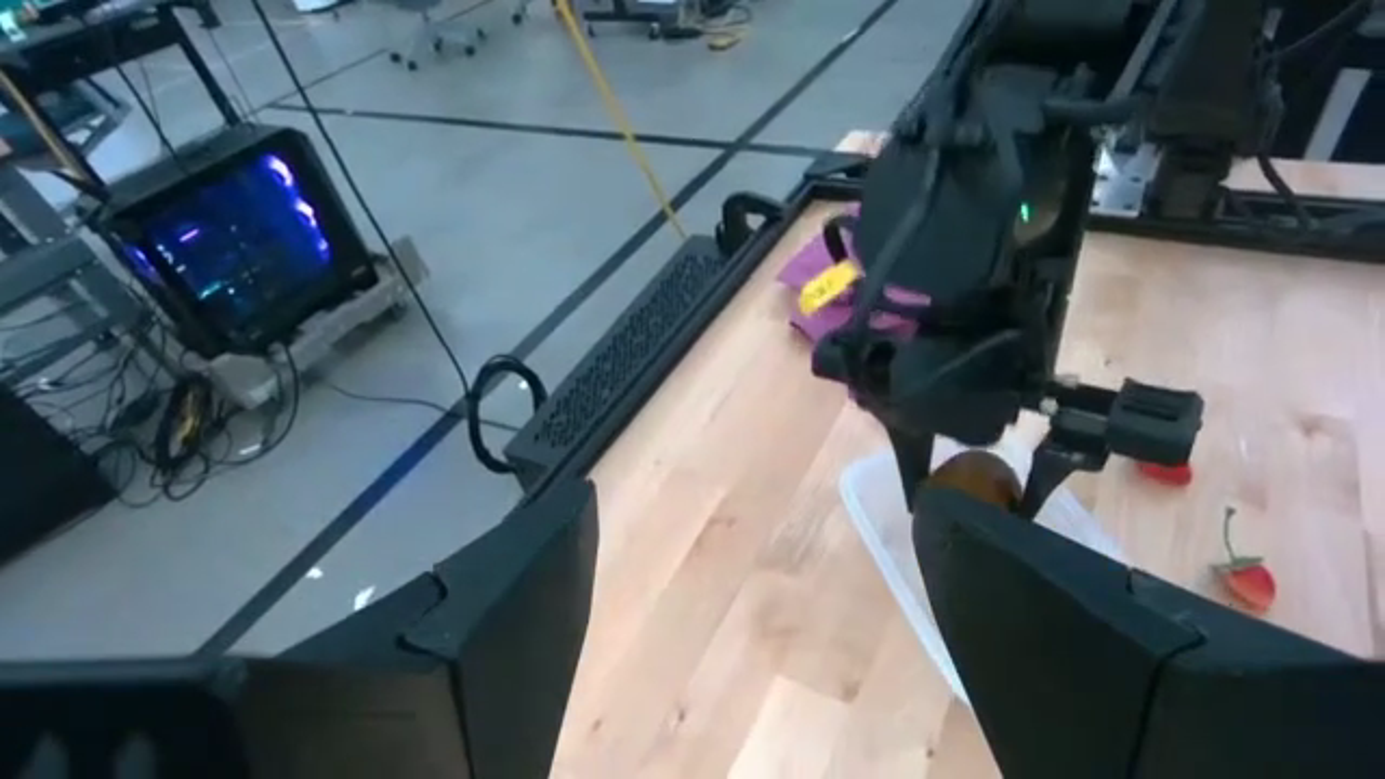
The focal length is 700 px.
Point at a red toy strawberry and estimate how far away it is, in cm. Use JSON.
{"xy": [1247, 581], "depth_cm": 39.5}
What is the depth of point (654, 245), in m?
2.46
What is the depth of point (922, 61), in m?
3.32
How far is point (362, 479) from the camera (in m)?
1.80
